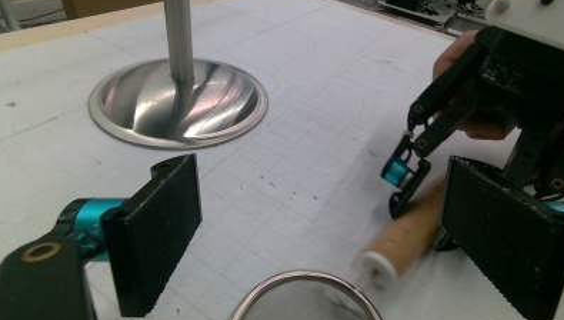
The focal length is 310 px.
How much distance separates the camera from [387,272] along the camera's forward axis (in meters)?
0.155

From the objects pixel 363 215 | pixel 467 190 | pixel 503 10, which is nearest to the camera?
pixel 467 190

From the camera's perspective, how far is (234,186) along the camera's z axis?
0.208m

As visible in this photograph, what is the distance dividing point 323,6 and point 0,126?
50.7cm

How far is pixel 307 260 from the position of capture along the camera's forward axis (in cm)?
17.4

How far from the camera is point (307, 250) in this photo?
0.178 metres

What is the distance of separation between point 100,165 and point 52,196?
3.3cm

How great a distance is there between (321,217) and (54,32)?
37.3cm

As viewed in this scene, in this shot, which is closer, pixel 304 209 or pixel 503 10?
pixel 503 10

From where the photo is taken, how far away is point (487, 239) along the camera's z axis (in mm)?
77

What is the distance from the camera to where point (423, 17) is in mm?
2887

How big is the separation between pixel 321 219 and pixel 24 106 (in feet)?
0.789

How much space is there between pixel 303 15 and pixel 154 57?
0.280m

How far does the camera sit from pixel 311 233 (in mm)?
188

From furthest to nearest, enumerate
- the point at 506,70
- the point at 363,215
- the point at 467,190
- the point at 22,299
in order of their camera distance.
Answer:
the point at 363,215
the point at 506,70
the point at 467,190
the point at 22,299

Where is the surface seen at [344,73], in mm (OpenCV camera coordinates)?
(73, -101, 359)

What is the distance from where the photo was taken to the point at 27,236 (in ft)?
0.538

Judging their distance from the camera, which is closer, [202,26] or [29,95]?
[29,95]

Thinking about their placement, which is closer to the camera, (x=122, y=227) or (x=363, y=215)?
(x=122, y=227)

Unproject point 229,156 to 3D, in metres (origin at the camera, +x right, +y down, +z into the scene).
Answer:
(-0.039, -0.003, 0.229)

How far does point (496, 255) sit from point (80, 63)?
0.353 m

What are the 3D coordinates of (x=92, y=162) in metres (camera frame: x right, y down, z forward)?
(-0.126, 0.001, 0.208)

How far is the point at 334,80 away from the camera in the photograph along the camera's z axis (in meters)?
0.343
